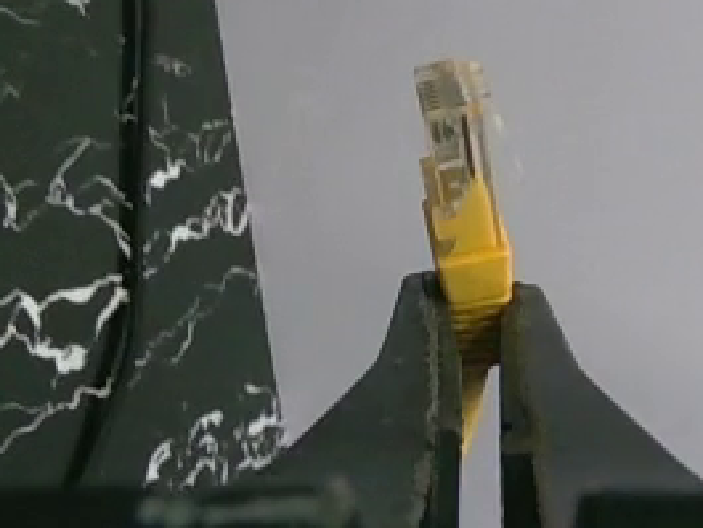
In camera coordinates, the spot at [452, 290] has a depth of 5 in.
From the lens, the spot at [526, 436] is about 4 in away.
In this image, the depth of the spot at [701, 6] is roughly 20 in.
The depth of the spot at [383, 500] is 3 in.
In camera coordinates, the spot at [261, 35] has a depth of 24 in.
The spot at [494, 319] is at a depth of 5 in.
